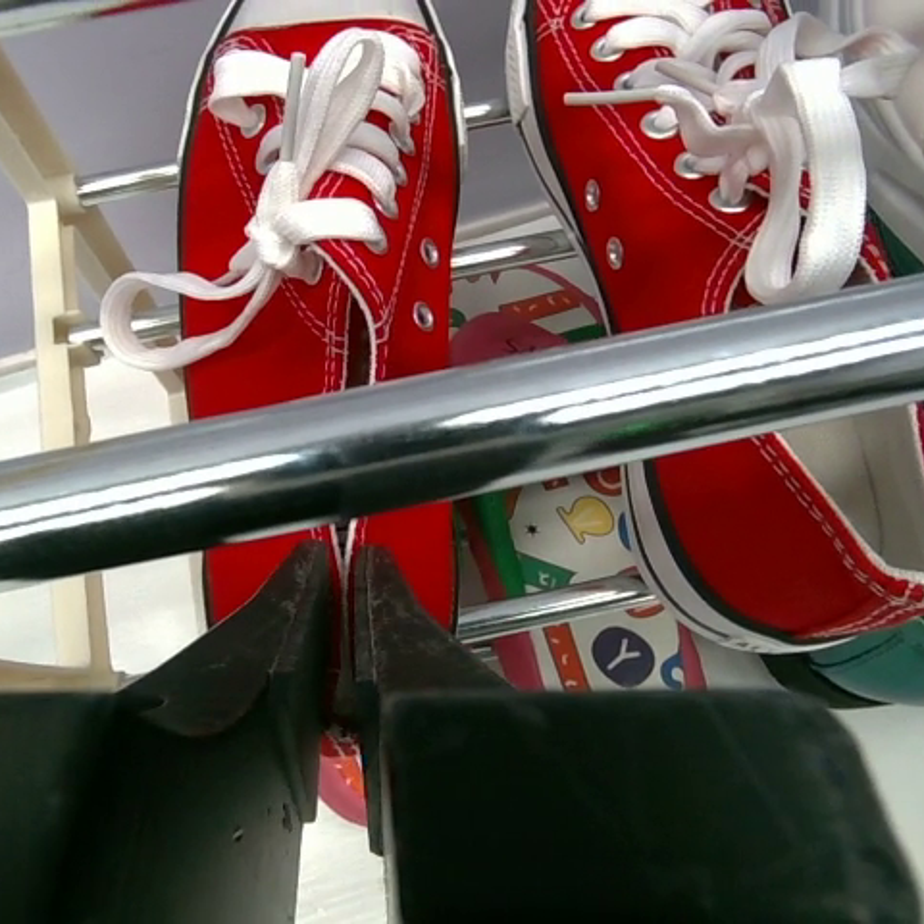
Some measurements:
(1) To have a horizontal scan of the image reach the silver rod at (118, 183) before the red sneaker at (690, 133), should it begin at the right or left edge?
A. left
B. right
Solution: A
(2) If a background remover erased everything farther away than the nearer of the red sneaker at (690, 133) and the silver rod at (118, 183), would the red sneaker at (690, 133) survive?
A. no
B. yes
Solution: B
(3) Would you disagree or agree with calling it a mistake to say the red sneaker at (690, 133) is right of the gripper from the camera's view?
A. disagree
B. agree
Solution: A
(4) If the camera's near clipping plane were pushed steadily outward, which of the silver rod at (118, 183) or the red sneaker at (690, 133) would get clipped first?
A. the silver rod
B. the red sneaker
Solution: B
